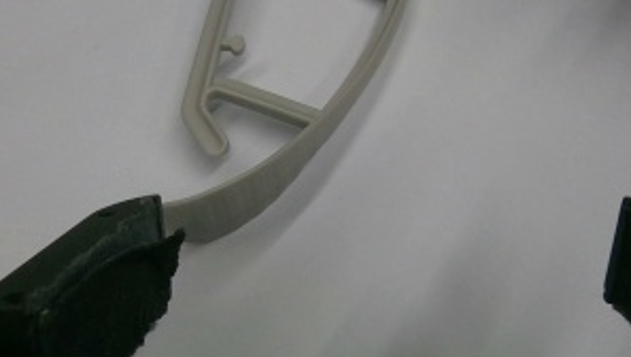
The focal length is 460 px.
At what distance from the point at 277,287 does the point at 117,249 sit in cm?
9.4

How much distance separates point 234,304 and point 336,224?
4.8 cm

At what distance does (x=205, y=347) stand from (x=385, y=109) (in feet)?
0.42

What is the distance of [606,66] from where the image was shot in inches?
8.91

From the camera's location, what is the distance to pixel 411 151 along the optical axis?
20.0cm

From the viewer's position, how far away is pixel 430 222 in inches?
7.04

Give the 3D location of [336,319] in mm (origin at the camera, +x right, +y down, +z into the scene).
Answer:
(7, 49, 158)

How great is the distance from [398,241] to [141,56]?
162 millimetres

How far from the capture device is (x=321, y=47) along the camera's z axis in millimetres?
241

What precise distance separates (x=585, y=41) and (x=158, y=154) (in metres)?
0.22

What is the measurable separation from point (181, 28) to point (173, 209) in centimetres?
11.7

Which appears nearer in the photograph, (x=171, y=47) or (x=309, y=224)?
(x=309, y=224)

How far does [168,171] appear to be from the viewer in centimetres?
19.9

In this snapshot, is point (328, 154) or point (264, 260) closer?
point (264, 260)

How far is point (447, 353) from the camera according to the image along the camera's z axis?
0.15m

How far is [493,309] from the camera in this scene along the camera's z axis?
0.16 metres

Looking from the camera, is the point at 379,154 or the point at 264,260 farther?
the point at 379,154

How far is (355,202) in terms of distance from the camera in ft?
0.61

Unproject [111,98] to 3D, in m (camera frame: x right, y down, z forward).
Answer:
(-0.096, -0.038, 0.224)

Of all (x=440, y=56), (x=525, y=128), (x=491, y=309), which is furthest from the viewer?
(x=440, y=56)

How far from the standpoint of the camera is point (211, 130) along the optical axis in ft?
0.69

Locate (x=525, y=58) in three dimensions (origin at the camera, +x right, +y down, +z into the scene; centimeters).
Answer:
(10.9, -6.2, 23.1)

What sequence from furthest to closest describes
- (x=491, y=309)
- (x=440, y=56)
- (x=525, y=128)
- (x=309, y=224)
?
(x=440, y=56), (x=525, y=128), (x=309, y=224), (x=491, y=309)
